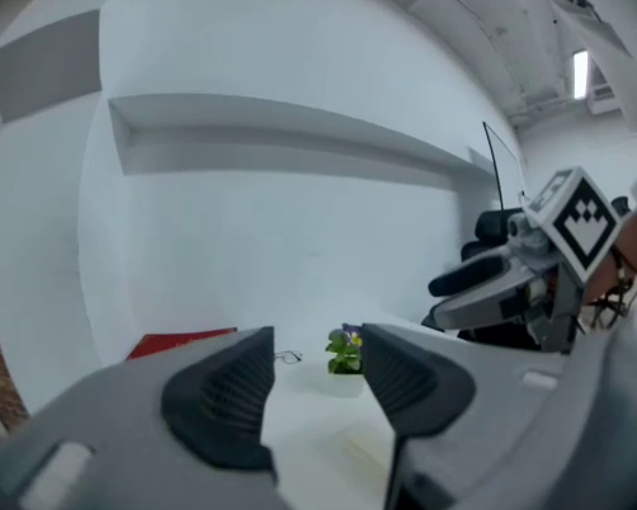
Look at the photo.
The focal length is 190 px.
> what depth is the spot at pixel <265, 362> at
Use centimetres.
Maybe 8.9 centimetres.
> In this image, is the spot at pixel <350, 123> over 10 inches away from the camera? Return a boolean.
true
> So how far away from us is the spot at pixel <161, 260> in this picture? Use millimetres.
Depth: 434 millimetres.
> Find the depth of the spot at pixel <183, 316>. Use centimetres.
About 46.7 centimetres from the camera.
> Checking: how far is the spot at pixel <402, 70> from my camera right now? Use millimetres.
That's 602 millimetres.
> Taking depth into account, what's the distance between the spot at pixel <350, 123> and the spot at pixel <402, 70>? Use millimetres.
Just about 501 millimetres.
